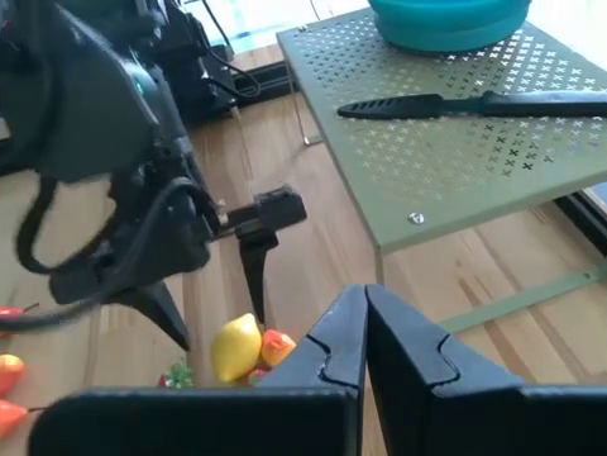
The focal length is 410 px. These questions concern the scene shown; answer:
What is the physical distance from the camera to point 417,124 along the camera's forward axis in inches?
12.25

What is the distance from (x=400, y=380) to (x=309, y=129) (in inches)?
21.04

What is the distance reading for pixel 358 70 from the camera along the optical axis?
374mm

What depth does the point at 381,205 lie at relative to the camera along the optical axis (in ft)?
0.866

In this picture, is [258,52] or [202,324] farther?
[258,52]

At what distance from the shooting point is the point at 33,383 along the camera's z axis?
39.8 cm

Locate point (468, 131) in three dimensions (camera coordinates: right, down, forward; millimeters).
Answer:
(123, -72, 296)

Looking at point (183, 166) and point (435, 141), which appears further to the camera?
point (435, 141)

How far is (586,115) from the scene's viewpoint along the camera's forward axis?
279 mm

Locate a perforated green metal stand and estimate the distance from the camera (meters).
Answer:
(512,139), 0.281 meters

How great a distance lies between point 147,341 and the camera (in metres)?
0.406

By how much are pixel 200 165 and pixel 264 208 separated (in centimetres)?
31.5

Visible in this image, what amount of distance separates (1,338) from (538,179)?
520 millimetres

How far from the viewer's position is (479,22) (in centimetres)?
32.0

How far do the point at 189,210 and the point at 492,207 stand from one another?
0.184 metres

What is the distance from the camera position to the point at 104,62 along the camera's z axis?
0.194m

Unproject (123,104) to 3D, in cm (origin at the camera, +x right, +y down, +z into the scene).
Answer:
(-8.5, -5.9, 19.9)

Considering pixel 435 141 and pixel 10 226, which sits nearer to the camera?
pixel 435 141
